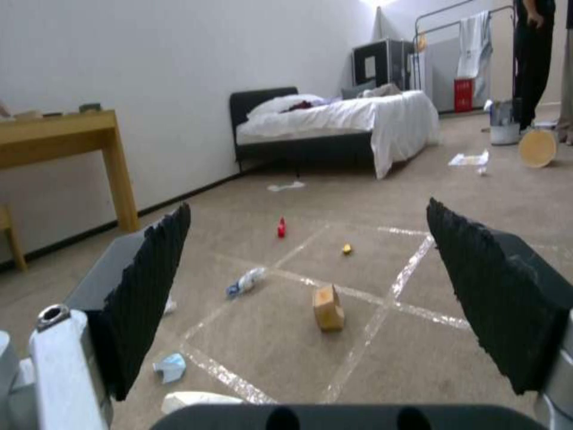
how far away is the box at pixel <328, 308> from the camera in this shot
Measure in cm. 98.0cm
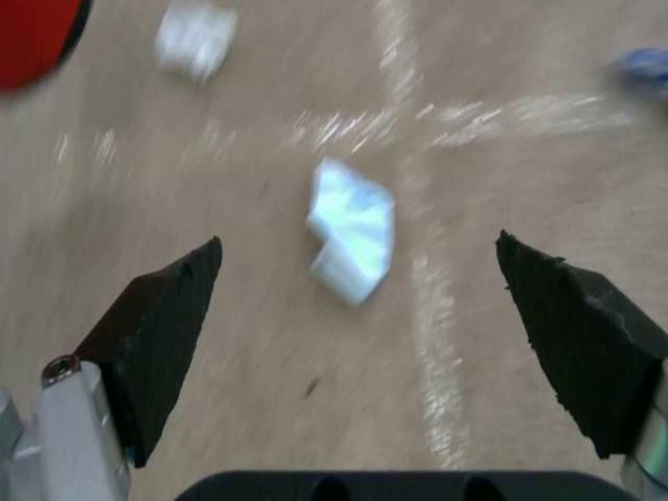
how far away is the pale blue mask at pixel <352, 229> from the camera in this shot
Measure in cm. 37.1cm
